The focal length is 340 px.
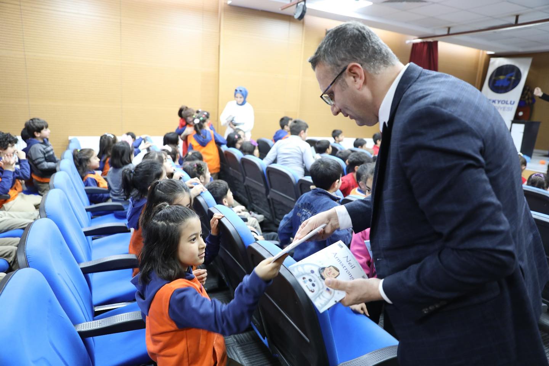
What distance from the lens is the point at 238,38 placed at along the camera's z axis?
680 centimetres

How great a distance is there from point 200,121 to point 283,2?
10.6 ft

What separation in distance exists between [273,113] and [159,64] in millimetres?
2469

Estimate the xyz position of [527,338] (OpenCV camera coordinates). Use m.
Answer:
(0.57, 0.35, 0.78)

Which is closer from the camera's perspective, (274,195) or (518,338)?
(518,338)

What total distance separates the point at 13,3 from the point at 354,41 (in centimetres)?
644

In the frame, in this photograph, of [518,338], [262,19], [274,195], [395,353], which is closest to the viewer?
[518,338]

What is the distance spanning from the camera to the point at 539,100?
34.7 ft

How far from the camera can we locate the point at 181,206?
1341 mm

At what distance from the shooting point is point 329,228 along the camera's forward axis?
1.16 m

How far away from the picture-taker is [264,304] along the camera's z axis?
1.41 metres

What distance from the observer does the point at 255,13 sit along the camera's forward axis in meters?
6.86

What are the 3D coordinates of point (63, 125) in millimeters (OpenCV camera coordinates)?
(-3551, -974, 5785)

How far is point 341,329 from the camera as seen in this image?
1400mm

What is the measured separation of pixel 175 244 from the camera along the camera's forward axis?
1.25 m

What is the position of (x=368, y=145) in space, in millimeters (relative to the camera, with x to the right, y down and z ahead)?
(2589, -1045, 9453)

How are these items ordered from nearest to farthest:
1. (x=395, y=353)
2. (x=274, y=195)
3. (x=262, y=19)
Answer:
(x=395, y=353)
(x=274, y=195)
(x=262, y=19)

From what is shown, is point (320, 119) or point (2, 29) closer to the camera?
point (2, 29)

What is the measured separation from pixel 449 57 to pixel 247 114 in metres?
7.00

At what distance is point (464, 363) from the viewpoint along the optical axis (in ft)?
2.48

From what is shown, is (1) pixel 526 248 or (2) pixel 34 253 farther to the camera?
(2) pixel 34 253

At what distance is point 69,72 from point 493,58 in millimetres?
11116

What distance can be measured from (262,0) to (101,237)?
17.4 feet
